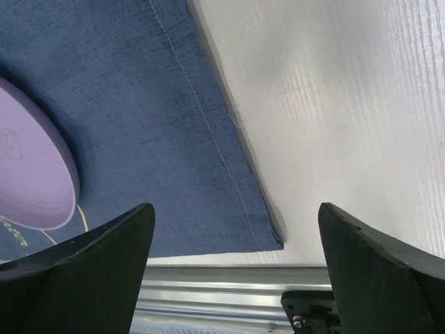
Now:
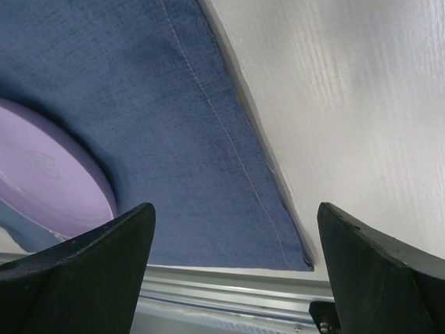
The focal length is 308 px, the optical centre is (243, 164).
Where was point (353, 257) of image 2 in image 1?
on the gripper
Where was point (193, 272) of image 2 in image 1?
[160, 267]
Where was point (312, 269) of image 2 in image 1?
[282, 247]
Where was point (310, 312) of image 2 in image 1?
[283, 305]
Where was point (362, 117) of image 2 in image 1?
[319, 57]
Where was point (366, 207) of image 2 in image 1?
[330, 163]
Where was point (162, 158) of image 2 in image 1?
[127, 122]
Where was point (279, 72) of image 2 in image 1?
[239, 12]
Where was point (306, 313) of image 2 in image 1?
[279, 307]
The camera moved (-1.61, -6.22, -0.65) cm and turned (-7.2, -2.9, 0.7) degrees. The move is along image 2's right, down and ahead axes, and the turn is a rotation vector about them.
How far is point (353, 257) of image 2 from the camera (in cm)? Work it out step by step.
Match in image 1: it moves with the camera, so can't triangulate
Depth ≈ 10.3 cm
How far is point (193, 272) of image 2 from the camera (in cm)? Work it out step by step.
Match in image 1: (160, 267)
Lens distortion: small
Without the rotation = (160, 267) rotated by (7.2, 2.9, -0.7) degrees = (180, 225)
Parallax in y = 225 - 272 = -47 px
Pixels from centre = 225 - 164 = 61 px
Depth = (focal length * move down - pixels from centre * move ahead) / parallax = (308 * (-6.22) - 61 * (-0.65)) / (-47) = (-1915.76 - (-39.65)) / (-47) = -1876.11 / (-47) = 39.9 cm
